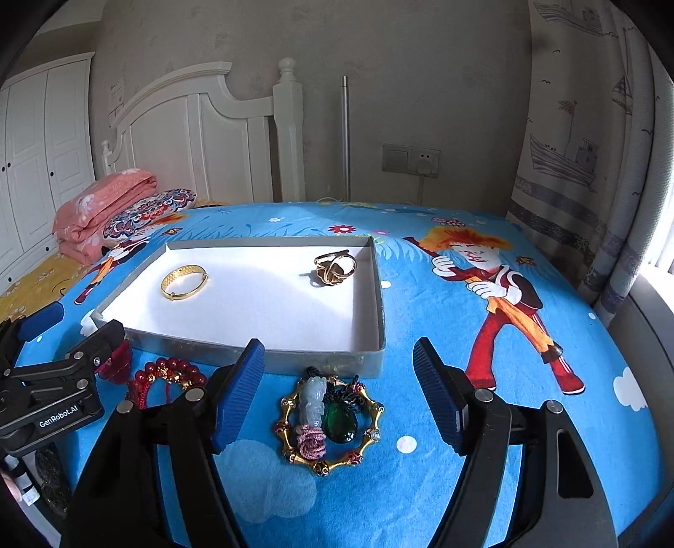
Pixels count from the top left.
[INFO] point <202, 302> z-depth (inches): 10.0
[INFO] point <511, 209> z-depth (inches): 19.6
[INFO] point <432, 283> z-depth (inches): 11.0
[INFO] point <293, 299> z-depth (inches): 10.1
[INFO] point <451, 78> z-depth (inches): 21.5
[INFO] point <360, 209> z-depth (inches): 18.8
